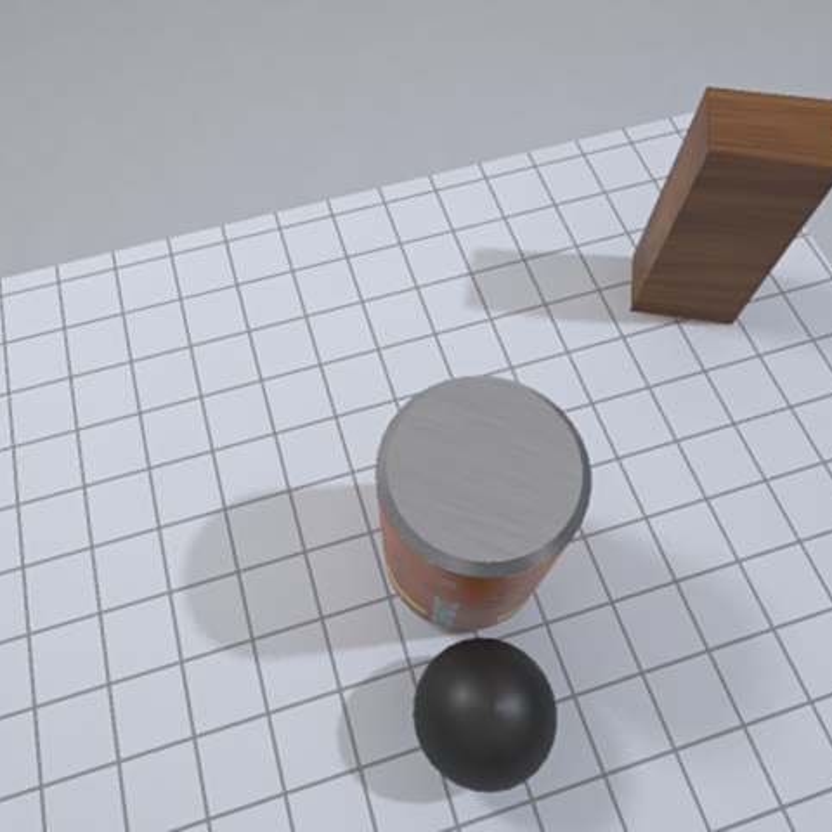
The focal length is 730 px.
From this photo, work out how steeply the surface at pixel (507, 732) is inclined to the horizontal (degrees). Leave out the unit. 21
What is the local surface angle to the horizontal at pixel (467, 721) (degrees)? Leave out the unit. 21
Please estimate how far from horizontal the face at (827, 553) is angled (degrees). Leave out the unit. 0
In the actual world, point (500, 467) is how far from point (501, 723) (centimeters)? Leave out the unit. 9.4
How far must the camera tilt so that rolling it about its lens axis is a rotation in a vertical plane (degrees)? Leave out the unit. 64
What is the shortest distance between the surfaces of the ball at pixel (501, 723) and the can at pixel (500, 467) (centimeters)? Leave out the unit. 0.7
